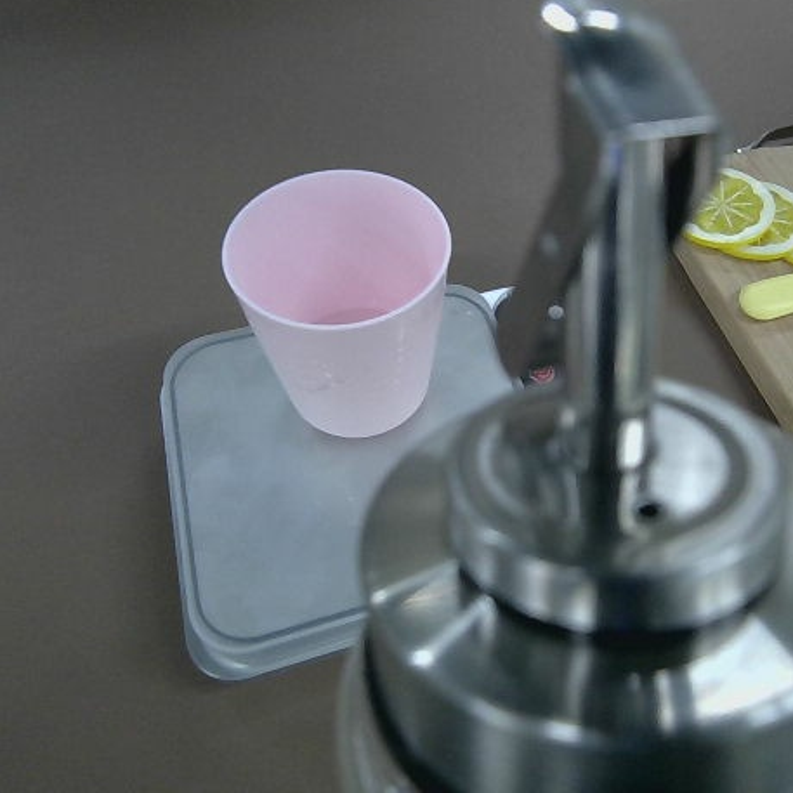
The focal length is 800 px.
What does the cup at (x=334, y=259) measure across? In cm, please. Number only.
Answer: 7.1
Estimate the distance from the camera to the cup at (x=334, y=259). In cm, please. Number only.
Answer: 31.6
